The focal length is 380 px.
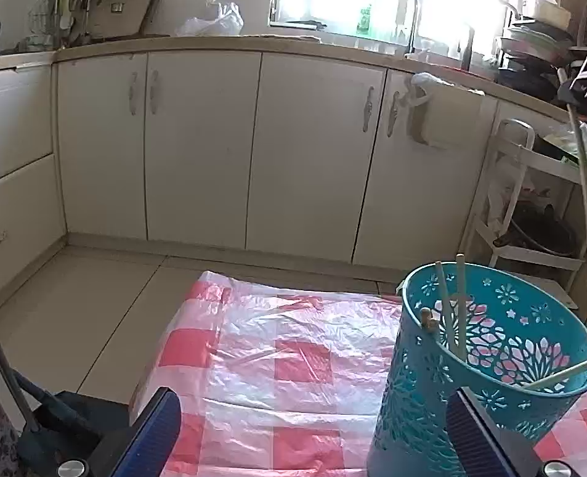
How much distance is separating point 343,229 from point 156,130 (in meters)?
0.705

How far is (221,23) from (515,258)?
4.011 ft

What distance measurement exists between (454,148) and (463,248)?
1.226 ft

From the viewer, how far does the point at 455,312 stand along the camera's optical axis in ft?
0.793

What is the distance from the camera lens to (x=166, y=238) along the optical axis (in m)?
1.333

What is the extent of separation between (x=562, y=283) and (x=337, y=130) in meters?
0.895

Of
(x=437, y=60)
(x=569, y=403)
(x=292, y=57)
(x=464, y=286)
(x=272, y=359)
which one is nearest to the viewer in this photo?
(x=569, y=403)

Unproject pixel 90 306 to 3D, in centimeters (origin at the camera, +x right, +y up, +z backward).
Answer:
(-64.7, -19.6, -107.1)

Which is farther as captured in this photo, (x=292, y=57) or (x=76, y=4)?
(x=76, y=4)

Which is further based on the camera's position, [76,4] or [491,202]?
[76,4]

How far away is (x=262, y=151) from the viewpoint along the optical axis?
1.174 meters

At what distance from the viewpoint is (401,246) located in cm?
127.5

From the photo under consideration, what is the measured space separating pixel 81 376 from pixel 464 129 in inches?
48.47

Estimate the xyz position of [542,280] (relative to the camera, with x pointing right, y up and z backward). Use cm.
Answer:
(77.8, -10.7, -99.8)

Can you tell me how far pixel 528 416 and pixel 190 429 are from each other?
24.5cm

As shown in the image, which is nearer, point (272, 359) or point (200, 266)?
point (272, 359)

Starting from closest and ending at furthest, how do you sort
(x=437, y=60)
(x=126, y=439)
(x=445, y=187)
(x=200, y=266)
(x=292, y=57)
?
(x=126, y=439) < (x=292, y=57) < (x=445, y=187) < (x=200, y=266) < (x=437, y=60)

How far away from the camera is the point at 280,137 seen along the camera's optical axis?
115.3 cm

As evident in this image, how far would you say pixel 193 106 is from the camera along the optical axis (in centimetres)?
112.3

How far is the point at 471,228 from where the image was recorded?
1.190 m

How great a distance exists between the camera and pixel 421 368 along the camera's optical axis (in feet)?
0.586

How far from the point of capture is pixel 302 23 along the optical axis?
150.2 cm

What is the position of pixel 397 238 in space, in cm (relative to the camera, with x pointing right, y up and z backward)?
(35.4, 0.6, -126.4)
